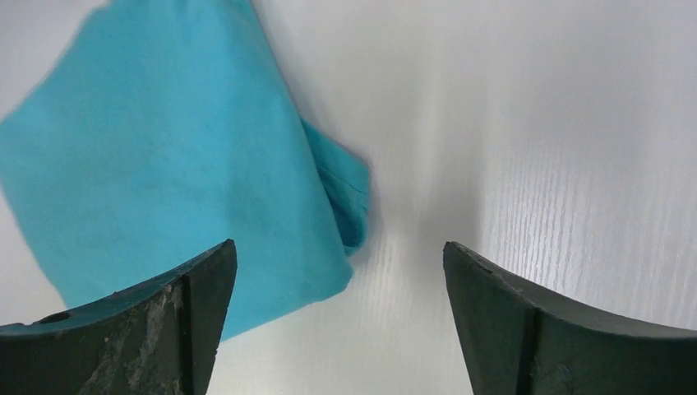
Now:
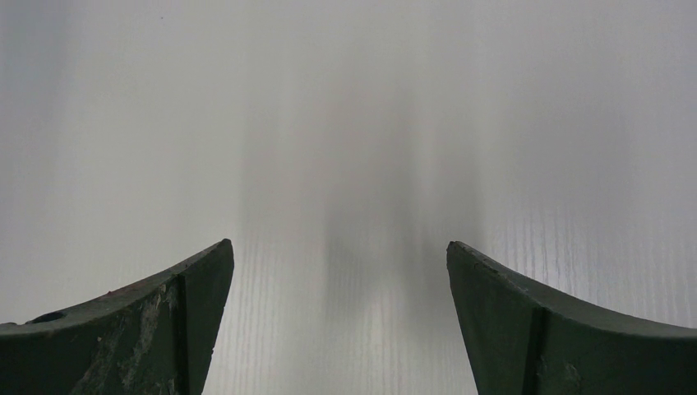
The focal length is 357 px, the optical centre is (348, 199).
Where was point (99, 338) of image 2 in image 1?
on the gripper
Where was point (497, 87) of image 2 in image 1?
[602, 101]
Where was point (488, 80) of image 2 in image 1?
[592, 90]
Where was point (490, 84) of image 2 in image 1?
[593, 96]
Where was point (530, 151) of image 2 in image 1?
[627, 182]
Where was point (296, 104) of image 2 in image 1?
[355, 92]
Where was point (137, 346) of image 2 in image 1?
on the gripper
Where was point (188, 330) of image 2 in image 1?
on the gripper
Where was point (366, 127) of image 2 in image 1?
[438, 130]
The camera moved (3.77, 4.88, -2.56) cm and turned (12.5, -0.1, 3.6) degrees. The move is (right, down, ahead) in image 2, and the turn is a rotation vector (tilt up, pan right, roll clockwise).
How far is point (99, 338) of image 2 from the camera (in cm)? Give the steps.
In image 1: it moves with the camera, so can't triangulate
Estimated depth: about 6.8 cm
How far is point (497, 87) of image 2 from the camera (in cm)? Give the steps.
In image 1: (602, 101)
Lens distortion: small
Without the rotation = (602, 101) rotated by (-12.5, 0.1, -3.6) degrees = (589, 166)
Disparity in x = 589 - 497 = 92 px
Pixels from centre = 589 - 348 = 241 px
Depth = (focal length * move right - pixels from centre * move ahead) / disparity = (357 * 3.77 - 241 * (-2.56)) / 92 = (1345.89 - (-616.96)) / 92 = 1962.85 / 92 = 21.3 cm
